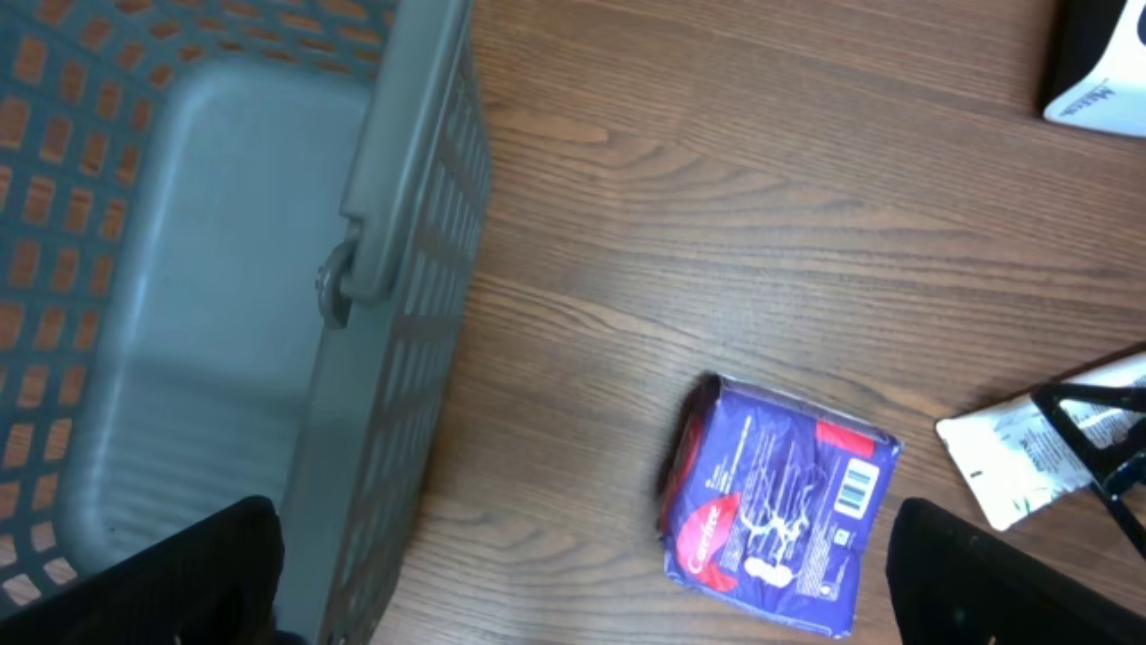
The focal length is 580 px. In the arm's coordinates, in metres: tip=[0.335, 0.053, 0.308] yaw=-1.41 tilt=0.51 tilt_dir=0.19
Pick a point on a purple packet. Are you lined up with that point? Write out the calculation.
Purple packet: pixel (779, 506)
Spot straight below the gripper: (579, 395)
Gap right in the picture ≈ 0.120 m
Gap up in the picture ≈ -0.060 m
Picture right, in the arm's axes = (cos(yaw), sin(yaw)) = (cos(-1.41), sin(-1.41)) = (0.160, -0.987)
Picture up, in the arm's axes = (-sin(yaw), cos(yaw)) = (0.987, 0.160)
Move = gap right * picture right + gap up * picture up = 0.120 * (0.160, -0.987) + (-0.060) * (0.987, 0.160) = (-0.040, -0.128) m
New position = tip + move = (0.335, 0.053) + (-0.040, -0.128) = (0.295, -0.075) m
Distance to move = sqrt((-0.040)^2 + (-0.128)^2) = 0.134 m
Lined up (within 0.02 m)? 0.134 >= 0.02, so no
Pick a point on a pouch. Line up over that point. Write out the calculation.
Pouch: pixel (1012, 457)
Spot straight below the gripper: (579, 395)
Gap right in the picture ≈ 0.294 m
Gap up in the picture ≈ -0.039 m
Picture right, in the arm's axes = (cos(yaw), sin(yaw)) = (cos(-1.41), sin(-1.41)) = (0.160, -0.987)
Picture up, in the arm's axes = (-sin(yaw), cos(yaw)) = (0.987, 0.160)
Move = gap right * picture right + gap up * picture up = 0.294 * (0.160, -0.987) + (-0.039) * (0.987, 0.160) = (0.009, -0.296) m
New position = tip + move = (0.335, 0.053) + (0.009, -0.296) = (0.344, -0.243) m
Distance to move = sqrt(0.009^2 + (-0.296)^2) = 0.296 m
Lined up before moving (within 0.02 m)? 0.296 >= 0.02, so no
